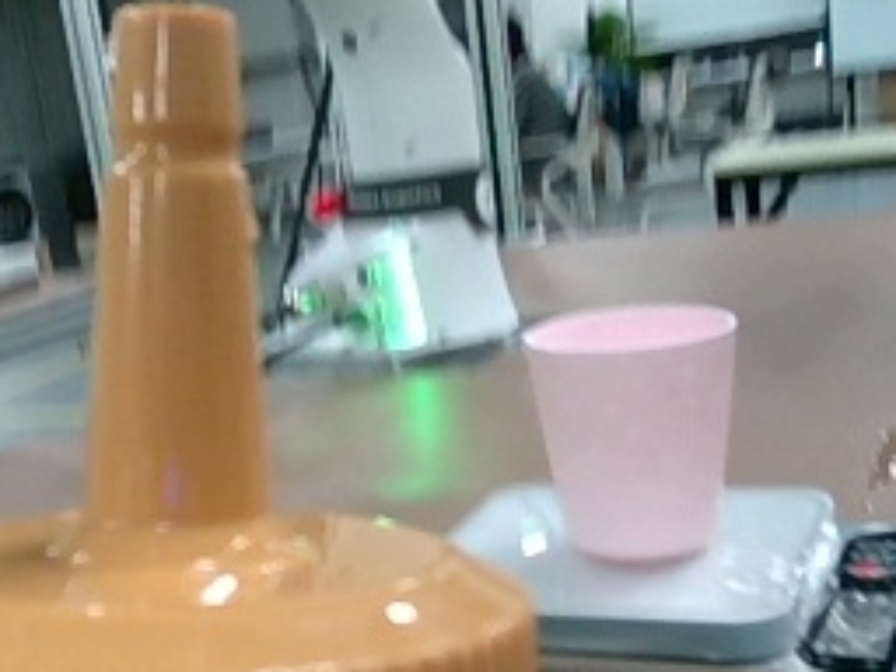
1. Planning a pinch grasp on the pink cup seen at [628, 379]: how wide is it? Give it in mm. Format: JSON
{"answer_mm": 65}
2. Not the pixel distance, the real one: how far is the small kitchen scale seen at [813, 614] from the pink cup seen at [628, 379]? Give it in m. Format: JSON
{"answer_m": 0.106}
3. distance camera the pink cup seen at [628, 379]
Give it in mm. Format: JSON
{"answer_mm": 471}
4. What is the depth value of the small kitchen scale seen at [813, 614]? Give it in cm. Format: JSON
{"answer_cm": 47.7}
